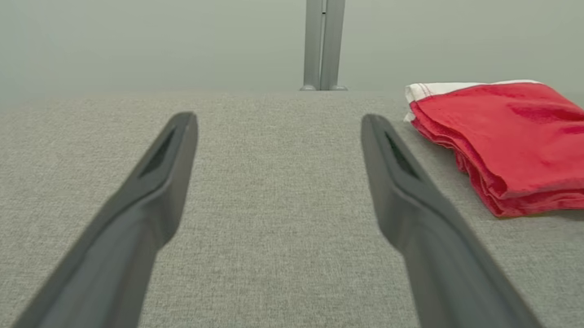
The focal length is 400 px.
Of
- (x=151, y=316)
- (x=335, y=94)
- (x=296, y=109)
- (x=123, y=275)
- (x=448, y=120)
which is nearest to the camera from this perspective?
(x=123, y=275)

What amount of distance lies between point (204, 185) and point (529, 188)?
0.808 ft

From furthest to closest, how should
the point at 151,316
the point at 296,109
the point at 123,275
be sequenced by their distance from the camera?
the point at 296,109 > the point at 151,316 > the point at 123,275

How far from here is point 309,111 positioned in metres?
0.461

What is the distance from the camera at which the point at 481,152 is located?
0.317 metres

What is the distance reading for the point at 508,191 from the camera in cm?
29.5

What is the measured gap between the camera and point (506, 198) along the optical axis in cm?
30.4

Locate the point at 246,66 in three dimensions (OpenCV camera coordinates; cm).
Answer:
(-9.5, -20.7, 81.4)

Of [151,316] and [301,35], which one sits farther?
[301,35]

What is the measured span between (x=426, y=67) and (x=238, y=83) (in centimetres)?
40.6

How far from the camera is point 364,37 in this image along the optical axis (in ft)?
2.624

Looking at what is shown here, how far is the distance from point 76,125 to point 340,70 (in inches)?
22.08

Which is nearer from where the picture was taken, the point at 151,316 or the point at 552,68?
the point at 151,316

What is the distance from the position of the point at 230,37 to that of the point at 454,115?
21.00 inches

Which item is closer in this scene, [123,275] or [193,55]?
[123,275]

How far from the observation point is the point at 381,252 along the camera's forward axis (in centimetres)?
28.6

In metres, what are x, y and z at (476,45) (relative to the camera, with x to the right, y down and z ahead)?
(0.387, -0.251, 0.827)

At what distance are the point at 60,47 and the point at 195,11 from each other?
29.2 centimetres

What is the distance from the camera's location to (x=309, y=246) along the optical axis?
11.34 inches

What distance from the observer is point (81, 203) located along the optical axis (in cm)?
31.6

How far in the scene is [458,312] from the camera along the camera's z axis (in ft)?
0.223

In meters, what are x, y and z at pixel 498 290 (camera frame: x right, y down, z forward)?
(0.033, 0.020, 0.068)
